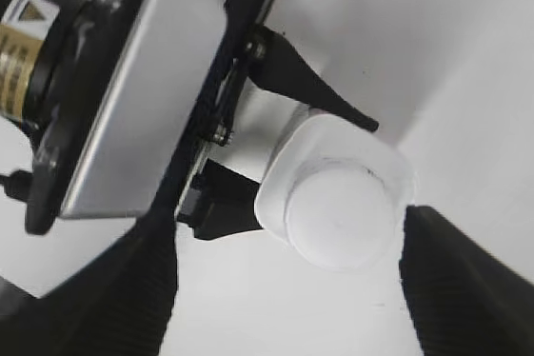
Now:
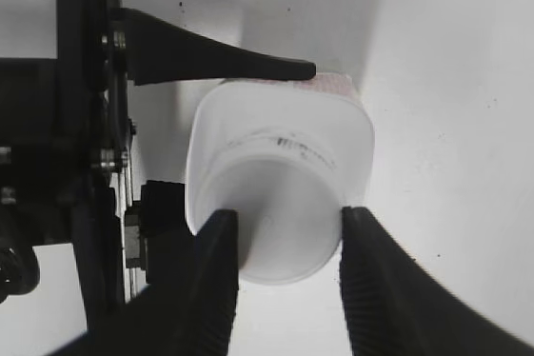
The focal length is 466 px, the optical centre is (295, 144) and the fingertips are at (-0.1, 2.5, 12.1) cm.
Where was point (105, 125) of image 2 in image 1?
[218, 106]
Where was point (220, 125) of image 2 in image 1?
[316, 142]
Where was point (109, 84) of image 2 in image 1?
[228, 76]
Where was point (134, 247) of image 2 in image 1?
[190, 206]
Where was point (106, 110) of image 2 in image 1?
[219, 95]
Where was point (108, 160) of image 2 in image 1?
[221, 134]
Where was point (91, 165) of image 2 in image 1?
[207, 132]
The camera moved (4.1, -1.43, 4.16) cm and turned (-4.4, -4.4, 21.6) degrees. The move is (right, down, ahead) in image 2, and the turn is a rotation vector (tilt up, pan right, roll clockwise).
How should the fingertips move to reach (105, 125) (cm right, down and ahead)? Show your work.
Match in image 1: (218, 106)
Lens distortion: small
With the camera's turn undone = (218, 106) rotated by (4.4, 4.4, -21.6) degrees = (238, 95)
Parallax in x = 238 - 105 = 133 px
Pixels from centre = 238 - 295 = -57 px
Depth = (focal length * move right - pixels from centre * move ahead) / parallax = (466 * 4.1 - (-57) * 4.16) / 133 = (1910.6 - (-237.12)) / 133 = 2147.72 / 133 = 16.1 cm
Right of the camera = (x - centre x) * depth / focal length = (105 - 295) * 16.1 / 466 = -6.6 cm
Down from the camera = (y - centre y) * depth / focal length = (125 - 144) * 16.1 / 466 = -0.7 cm
From the fingertips = (right, down, depth) - fingertips = (-6.6, -0.7, 16.1) - (-0.1, 2.5, 12.1) = (-6.5, -3.2, 4.0) cm
Between the fingers? no
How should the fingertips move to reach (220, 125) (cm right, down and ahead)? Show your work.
Match in image 1: (316, 142)
Lens distortion: small
With the camera's turn undone = (316, 142) rotated by (4.4, 4.4, -21.6) degrees = (342, 92)
Parallax in x = 342 - 220 = 122 px
Pixels from centre = 342 - 295 = 47 px
Depth = (focal length * move right - pixels from centre * move ahead) / parallax = (466 * 4.1 - 47 * 4.16) / 122 = (1910.6 - 195.52) / 122 = 1715.08 / 122 = 14.1 cm
Right of the camera = (x - centre x) * depth / focal length = (220 - 295) * 14.1 / 466 = -2.3 cm
Down from the camera = (y - centre y) * depth / focal length = (125 - 144) * 14.1 / 466 = -0.6 cm
From the fingertips = (right, down, depth) - fingertips = (-2.3, -0.6, 14.1) - (-0.1, 2.5, 12.1) = (-2.2, -3.1, 2.0) cm
Between the fingers? no
